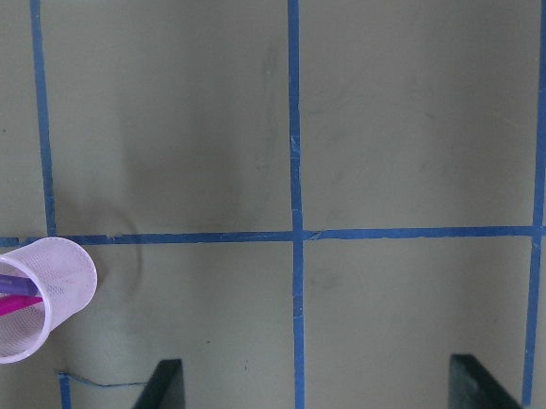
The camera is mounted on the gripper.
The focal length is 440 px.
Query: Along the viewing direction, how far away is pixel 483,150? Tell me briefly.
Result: Roughly 425 mm from the viewpoint.
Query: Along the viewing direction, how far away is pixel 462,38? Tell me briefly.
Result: Roughly 413 mm from the viewpoint.
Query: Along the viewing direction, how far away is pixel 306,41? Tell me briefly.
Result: Roughly 417 mm from the viewpoint.
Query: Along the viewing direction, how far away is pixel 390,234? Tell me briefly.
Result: Roughly 437 mm from the viewpoint.
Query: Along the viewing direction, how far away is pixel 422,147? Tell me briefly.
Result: Roughly 426 mm from the viewpoint.
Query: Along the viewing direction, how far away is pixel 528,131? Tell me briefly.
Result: Roughly 422 mm from the viewpoint.
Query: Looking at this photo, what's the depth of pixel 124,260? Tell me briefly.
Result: 447 mm from the camera.
